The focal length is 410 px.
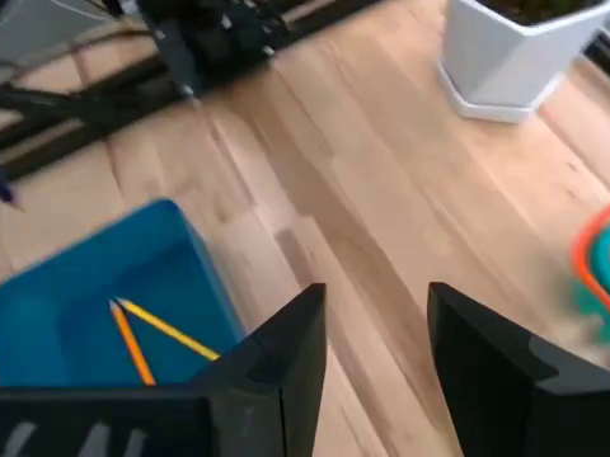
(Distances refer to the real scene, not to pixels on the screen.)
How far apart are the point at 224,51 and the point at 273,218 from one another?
0.213 m

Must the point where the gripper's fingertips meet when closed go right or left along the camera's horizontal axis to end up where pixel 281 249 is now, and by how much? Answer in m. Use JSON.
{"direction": "left", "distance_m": 0.043}

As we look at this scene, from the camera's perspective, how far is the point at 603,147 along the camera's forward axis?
39.6 cm

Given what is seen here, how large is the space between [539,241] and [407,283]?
0.133 meters

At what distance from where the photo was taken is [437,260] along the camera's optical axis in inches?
15.20

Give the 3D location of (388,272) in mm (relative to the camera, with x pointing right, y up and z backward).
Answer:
(81, -42, -391)

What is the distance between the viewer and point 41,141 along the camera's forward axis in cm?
51.9

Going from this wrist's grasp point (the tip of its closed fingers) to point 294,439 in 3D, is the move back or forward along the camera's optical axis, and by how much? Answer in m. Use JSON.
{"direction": "back", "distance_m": 0.043}

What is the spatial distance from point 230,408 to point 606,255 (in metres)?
0.323

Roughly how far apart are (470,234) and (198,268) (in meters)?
0.275

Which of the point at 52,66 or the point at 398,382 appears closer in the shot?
the point at 398,382

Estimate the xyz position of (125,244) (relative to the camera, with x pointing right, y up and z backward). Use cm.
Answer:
(-17.2, -1.5, -41.1)

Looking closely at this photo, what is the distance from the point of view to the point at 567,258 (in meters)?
0.363

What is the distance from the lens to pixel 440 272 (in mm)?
381

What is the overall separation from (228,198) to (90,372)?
214 mm

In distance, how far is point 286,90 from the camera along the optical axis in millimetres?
499

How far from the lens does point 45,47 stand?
1.976ft

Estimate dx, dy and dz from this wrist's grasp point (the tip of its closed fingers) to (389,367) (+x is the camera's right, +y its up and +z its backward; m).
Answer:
(0.054, -0.104, -0.250)

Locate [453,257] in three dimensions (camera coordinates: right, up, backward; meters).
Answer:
(0.143, -0.027, -0.384)

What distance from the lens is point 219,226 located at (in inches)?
17.52

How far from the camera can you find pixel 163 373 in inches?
15.61

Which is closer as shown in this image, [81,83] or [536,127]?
[536,127]

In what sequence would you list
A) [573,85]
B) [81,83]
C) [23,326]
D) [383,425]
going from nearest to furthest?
1. [383,425]
2. [23,326]
3. [573,85]
4. [81,83]

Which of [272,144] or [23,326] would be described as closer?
[23,326]

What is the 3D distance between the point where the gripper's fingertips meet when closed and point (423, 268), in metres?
0.294

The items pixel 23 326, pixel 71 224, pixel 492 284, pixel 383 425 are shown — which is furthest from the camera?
pixel 71 224

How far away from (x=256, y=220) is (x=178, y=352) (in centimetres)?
14.9
